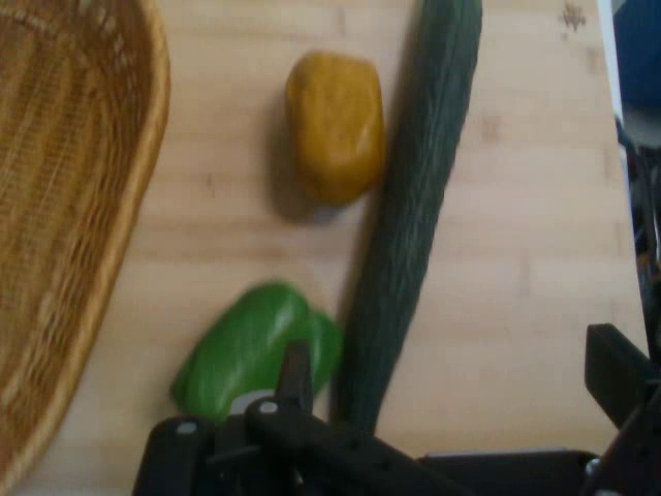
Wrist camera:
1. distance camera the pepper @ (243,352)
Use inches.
About 12.5 inches from the camera.
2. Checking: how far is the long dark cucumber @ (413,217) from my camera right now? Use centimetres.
The camera is 35.9 centimetres from the long dark cucumber @ (413,217).
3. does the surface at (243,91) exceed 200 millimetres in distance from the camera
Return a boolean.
true
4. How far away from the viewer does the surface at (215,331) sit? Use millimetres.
It's roughly 329 millimetres from the lens.
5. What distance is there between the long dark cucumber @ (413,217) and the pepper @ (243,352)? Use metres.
It's about 0.123 metres.
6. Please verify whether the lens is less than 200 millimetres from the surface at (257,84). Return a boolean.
false
